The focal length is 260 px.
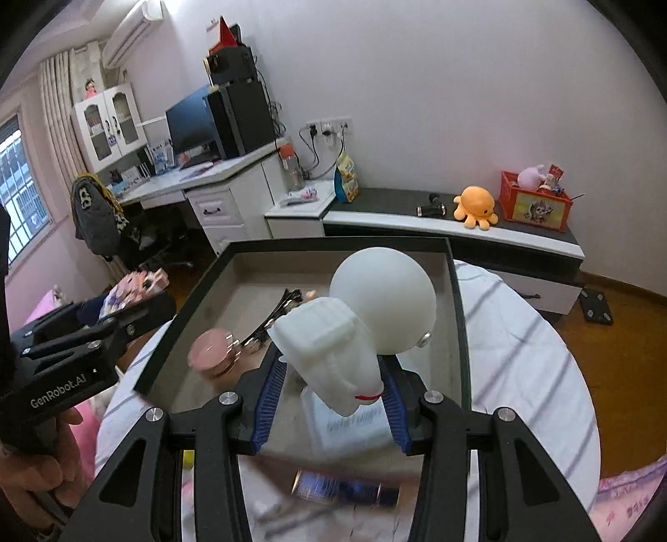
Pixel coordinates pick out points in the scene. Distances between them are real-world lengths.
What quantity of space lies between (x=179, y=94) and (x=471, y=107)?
1831 mm

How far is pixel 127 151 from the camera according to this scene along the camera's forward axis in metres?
1.472

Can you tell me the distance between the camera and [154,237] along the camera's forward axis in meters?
1.454

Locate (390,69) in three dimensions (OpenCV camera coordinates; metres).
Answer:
(0.275, -0.969, 0.819)

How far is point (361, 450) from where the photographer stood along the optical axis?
14.6 centimetres

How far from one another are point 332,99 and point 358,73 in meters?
0.198

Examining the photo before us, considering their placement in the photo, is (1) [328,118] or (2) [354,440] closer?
(2) [354,440]

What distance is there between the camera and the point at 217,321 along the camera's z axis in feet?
0.996

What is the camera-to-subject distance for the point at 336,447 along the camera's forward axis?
0.488ft

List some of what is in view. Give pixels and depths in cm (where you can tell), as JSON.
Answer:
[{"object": "clear packet", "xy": [354, 420]}, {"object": "box", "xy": [456, 317], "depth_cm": 19.8}, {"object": "striped cloth", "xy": [525, 366], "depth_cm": 18.4}, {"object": "pink jar", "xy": [213, 354], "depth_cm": 20.0}]

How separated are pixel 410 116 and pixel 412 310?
120.7cm

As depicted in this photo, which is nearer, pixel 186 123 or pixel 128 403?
pixel 128 403

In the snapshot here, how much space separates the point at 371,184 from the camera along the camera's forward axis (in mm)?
1273

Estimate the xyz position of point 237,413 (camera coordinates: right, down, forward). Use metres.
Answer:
(-0.029, 0.041, 0.071)

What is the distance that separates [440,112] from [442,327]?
1110 mm

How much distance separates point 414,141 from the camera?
1029mm

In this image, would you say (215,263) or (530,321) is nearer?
(530,321)

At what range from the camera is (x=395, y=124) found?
3.314 ft
